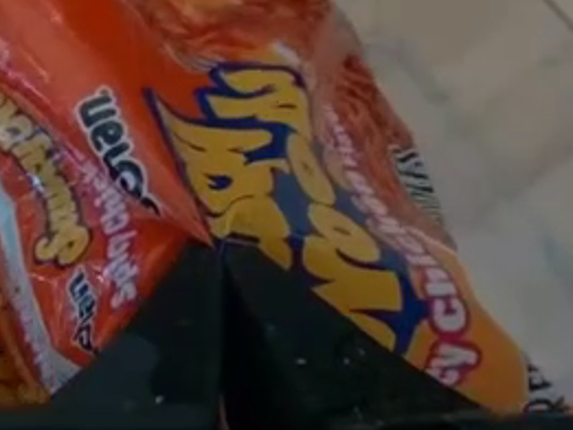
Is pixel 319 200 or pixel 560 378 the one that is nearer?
pixel 319 200

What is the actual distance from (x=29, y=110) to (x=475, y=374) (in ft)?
0.281

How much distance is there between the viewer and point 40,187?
0.120 meters

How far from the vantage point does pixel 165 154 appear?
4.42 inches

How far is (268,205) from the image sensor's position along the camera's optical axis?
11.5cm

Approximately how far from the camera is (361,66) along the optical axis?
169mm

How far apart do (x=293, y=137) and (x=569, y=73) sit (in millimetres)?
171

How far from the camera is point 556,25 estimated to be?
26.8 cm

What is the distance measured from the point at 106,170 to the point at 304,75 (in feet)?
0.153

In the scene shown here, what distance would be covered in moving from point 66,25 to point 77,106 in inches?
0.63

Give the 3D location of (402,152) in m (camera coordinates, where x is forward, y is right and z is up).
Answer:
(0.160, 0.024, 0.014)

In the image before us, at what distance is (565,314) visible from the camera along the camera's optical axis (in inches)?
9.48

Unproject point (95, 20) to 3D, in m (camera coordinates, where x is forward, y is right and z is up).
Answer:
(0.122, -0.034, 0.035)

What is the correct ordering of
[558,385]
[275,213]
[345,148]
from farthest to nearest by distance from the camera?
1. [558,385]
2. [345,148]
3. [275,213]

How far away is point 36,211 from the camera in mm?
120

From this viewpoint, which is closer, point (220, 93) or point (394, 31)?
point (220, 93)

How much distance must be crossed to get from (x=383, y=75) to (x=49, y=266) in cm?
17.4

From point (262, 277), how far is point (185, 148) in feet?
0.109

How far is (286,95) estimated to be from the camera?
0.430ft

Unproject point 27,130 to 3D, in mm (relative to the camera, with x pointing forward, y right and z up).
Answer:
(122, -46, 15)

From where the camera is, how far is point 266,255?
102 millimetres

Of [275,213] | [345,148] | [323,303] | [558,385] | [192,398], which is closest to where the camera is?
[192,398]

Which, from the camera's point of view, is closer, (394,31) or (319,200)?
(319,200)
